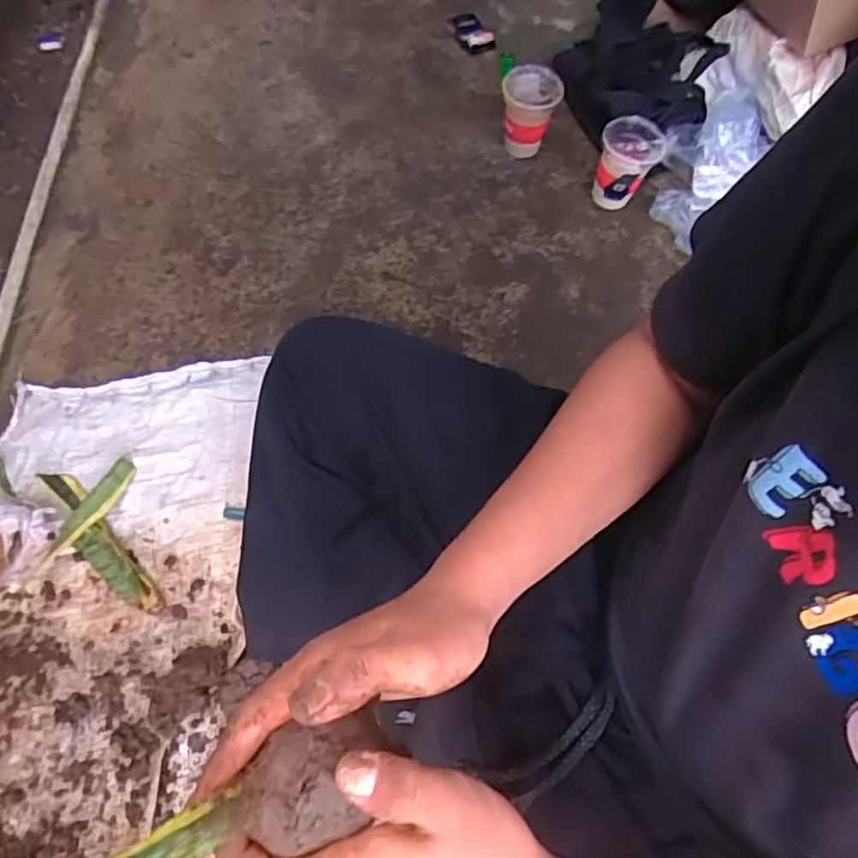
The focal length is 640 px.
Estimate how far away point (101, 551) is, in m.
0.724
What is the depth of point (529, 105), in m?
0.985
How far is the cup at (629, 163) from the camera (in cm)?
98.1
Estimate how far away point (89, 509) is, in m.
0.737
